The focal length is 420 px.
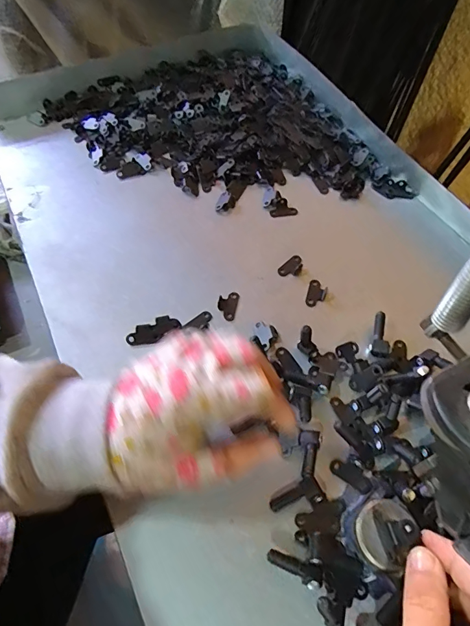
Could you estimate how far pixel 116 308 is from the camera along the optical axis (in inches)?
14.71

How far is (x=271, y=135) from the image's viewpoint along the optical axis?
49.1 centimetres

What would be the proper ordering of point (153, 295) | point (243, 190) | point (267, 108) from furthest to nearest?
1. point (267, 108)
2. point (243, 190)
3. point (153, 295)

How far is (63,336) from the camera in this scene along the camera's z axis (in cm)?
36.2

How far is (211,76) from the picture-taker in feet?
1.778

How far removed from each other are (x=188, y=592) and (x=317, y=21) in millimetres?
1057

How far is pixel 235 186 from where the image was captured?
18.06 inches

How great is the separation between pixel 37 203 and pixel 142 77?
0.237 m

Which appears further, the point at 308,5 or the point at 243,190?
the point at 308,5

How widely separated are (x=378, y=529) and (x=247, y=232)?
27.7cm

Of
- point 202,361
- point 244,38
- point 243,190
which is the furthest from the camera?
point 244,38

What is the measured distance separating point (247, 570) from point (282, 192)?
34.8cm

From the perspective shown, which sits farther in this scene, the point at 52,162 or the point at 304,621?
the point at 52,162

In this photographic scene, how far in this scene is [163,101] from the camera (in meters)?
0.530

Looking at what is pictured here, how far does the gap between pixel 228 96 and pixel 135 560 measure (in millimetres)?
497

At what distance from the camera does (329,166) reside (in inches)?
18.47

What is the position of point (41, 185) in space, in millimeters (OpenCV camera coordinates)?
(-213, -141, 460)

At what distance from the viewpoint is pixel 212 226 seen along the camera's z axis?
1.399ft

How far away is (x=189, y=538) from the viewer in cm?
27.8

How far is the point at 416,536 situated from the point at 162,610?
0.156 metres

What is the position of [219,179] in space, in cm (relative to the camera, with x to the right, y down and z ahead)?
(-1.7, -14.8, 46.4)

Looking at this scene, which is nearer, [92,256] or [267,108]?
[92,256]

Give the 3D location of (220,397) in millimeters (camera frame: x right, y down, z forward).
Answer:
(-8, 45, 225)
